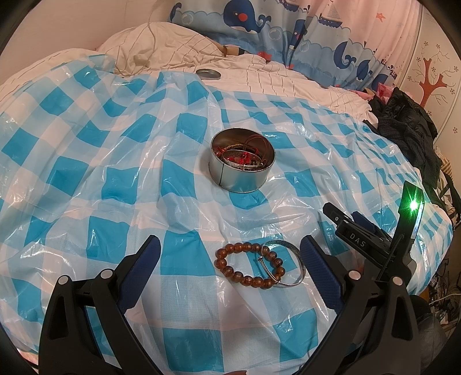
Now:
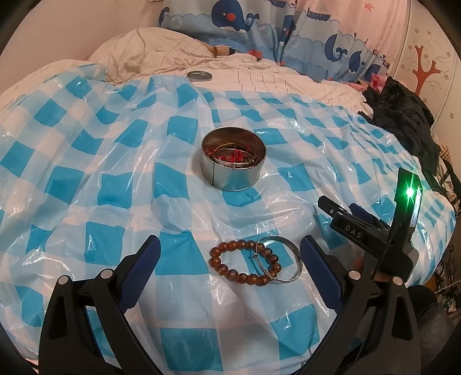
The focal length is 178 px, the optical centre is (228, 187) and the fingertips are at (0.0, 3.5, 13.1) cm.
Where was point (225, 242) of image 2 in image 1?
[231, 243]
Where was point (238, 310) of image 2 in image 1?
[243, 313]
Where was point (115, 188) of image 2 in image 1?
[120, 183]
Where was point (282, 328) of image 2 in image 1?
[284, 331]
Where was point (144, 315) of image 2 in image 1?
[148, 314]
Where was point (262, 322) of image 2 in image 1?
[265, 325]
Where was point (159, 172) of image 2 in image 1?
[166, 169]
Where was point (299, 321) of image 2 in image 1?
[300, 325]
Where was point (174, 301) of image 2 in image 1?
[179, 302]
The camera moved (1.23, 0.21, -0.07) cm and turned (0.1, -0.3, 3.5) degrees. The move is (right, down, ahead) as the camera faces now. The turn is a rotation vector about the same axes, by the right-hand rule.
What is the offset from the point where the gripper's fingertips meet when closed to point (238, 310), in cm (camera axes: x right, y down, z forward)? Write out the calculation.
In image 1: (243, 313)
Lens distortion: too large to triangulate
Depth by eye ≈ 13.7 cm
Right of the camera ≈ 0.9 cm
Down from the camera ≈ 11.4 cm
Offset = (right, down, depth) - fingertips = (0.9, 11.4, 13.7) - (0.0, 3.5, 13.1) = (0.9, 7.9, 0.6) cm
Between the fingers? no
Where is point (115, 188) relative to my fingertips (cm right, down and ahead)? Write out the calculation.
In image 1: (120, 183)
Lens distortion: too large to triangulate
Depth by eye ≈ 22.4 cm
Right of the camera ≈ -16.7 cm
Down from the camera ≈ 0.1 cm
Offset = (right, down, depth) - fingertips = (-16.7, 0.1, 22.4) - (0.0, 3.5, 13.1) = (-16.7, -3.4, 9.3) cm
Between the fingers? no
